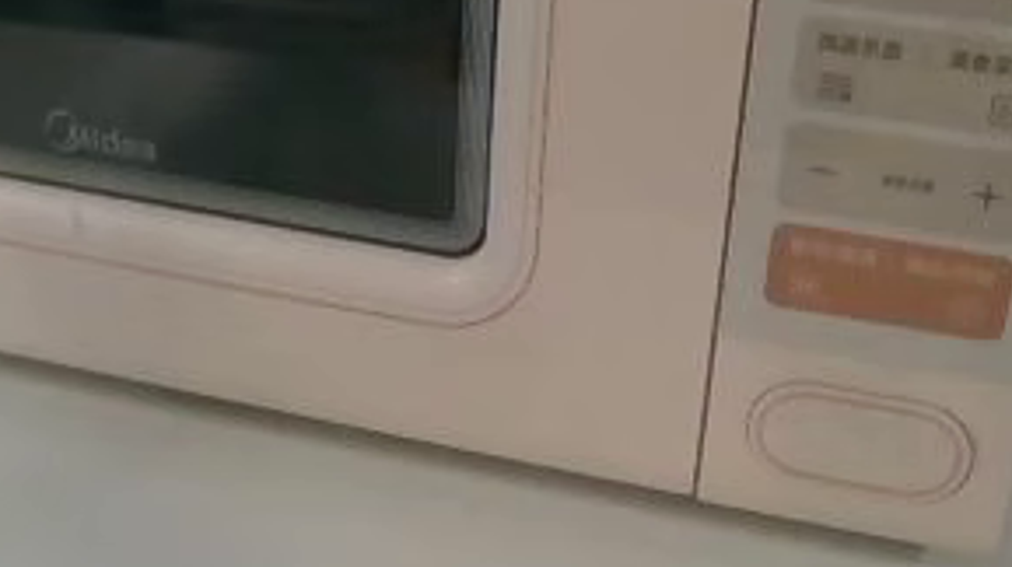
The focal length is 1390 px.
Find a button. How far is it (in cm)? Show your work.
Location: (901, 449)
Edges: (751, 418), (970, 462)
Size in the image = √((970 − 751)² + (462 − 418)²) = 223 px
Real size ≈ 5.7 cm
Depth = focal length × real size / size in the image = 1390 × 5.7 / 223 = 35.5 cm
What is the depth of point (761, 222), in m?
0.344
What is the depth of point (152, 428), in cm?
41.3
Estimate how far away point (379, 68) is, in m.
0.362
